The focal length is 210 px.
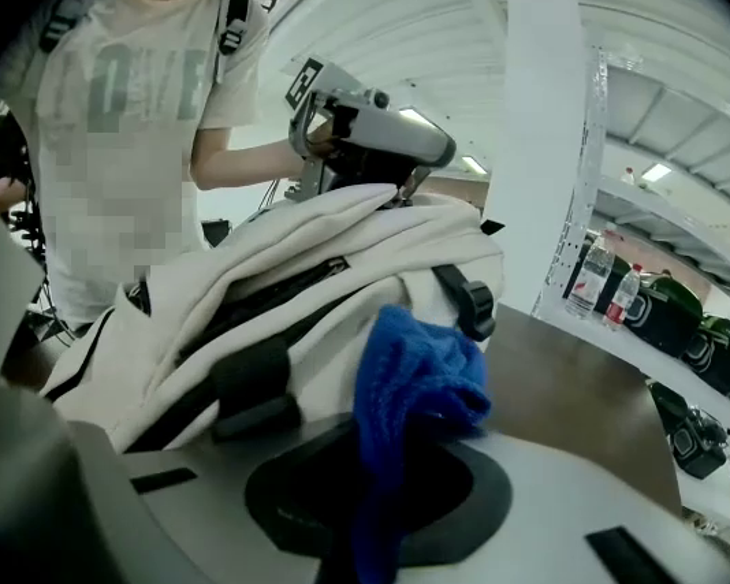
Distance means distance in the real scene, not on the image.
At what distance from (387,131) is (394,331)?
138 millimetres

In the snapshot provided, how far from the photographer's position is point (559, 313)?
0.479 m

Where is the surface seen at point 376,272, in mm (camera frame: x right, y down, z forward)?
(6, -10, 111)

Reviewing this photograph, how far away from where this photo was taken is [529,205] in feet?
1.363

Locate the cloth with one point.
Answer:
[413,385]

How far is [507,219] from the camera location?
46.4 cm

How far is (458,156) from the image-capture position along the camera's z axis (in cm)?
427.2

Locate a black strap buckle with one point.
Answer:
(479, 307)

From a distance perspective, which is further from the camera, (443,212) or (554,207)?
(554,207)

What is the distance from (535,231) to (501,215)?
101mm

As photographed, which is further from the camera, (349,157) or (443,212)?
(349,157)

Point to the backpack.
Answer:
(283, 274)

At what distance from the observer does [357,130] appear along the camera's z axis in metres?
0.139

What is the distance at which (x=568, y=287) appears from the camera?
46.1 cm

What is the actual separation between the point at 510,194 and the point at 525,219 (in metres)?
0.076

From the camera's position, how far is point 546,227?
15.73 inches

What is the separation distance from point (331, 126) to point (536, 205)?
52.6 centimetres

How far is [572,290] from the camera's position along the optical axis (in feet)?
1.499

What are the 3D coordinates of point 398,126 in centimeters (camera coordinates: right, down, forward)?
(2.1, -11.6, 12.3)
